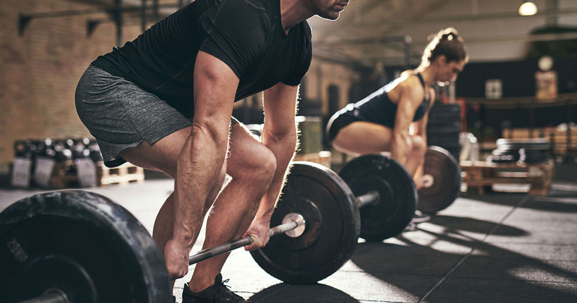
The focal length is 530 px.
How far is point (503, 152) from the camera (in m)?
4.83
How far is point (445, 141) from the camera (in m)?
4.59
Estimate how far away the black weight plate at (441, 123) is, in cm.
464.5
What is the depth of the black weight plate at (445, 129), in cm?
461.7
